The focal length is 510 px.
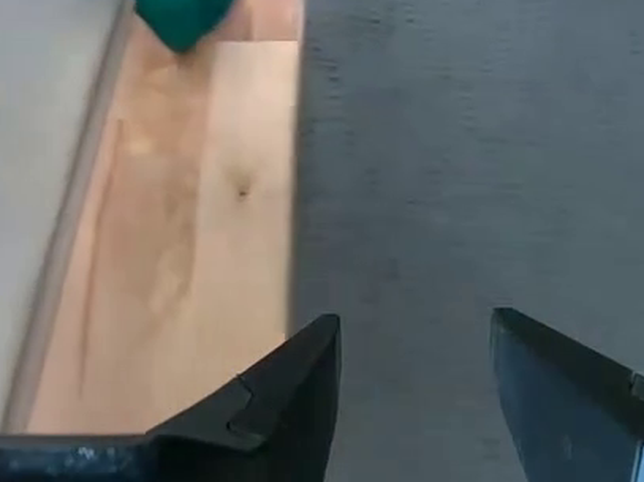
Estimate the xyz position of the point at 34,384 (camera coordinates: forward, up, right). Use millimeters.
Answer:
(230, -61, -121)

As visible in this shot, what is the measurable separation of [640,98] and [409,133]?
12.4 cm

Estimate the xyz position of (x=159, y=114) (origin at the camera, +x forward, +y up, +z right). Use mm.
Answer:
(270, 64, -82)

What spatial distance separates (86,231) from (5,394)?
7.6cm

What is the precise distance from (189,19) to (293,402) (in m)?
0.260

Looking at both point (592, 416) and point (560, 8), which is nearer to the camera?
point (592, 416)

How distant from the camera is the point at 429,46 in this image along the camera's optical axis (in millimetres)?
270

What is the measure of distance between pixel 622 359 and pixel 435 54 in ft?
0.582

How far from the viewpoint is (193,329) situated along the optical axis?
23.2cm

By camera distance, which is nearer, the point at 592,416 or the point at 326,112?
the point at 592,416

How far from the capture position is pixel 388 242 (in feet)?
0.778

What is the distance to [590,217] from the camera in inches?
9.15

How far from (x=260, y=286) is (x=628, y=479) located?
191mm

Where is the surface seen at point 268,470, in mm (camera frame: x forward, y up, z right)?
(56, -25, -6)

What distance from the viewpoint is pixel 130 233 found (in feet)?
0.820

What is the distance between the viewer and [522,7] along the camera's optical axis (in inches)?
10.79

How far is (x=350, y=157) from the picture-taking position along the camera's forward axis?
25.3cm

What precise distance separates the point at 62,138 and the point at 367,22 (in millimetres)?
164

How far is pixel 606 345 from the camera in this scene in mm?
213

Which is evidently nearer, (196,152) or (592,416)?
(592,416)

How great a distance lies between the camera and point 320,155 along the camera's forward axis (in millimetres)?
255
